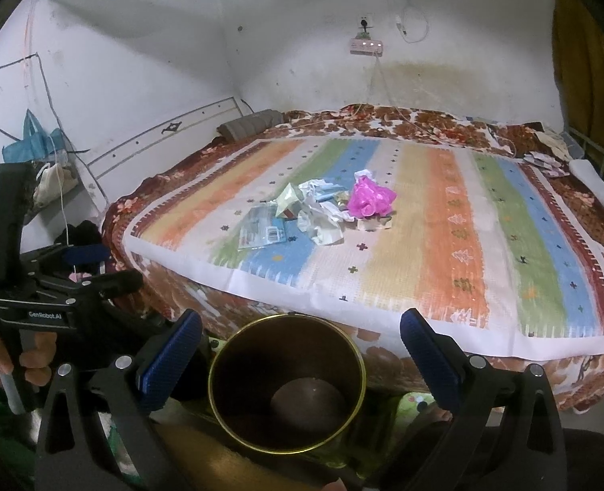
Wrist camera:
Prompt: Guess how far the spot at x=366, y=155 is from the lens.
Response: 820 mm

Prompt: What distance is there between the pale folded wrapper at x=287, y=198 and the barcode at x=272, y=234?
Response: 85 mm

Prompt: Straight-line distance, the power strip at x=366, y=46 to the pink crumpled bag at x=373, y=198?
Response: 1150 mm

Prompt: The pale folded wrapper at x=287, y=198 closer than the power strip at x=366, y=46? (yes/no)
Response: yes

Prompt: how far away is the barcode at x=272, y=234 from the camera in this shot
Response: 508 mm

